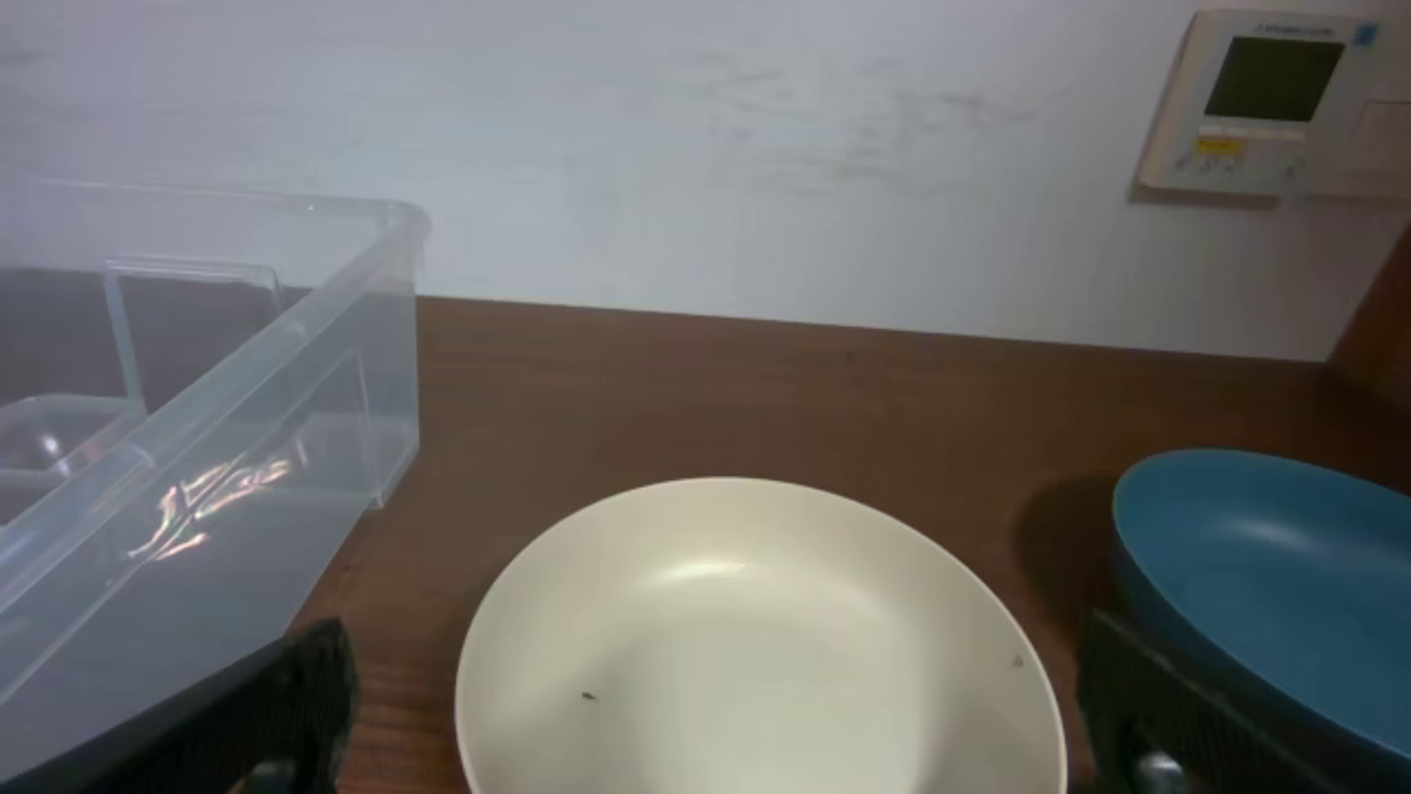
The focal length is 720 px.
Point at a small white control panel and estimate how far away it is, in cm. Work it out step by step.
Location: (1264, 100)
Edges: (1167, 95), (1361, 112)
Size in pixels = √((1361 − 1167)² + (112 − 95)²) = 195 px
True size ≈ 14.8 cm
Depth = focal length × true size / size in pixels = 720 × 14.8 / 195 = 54.6 cm
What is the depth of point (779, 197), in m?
0.584
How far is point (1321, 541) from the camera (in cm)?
38.3
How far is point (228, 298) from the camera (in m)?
0.395
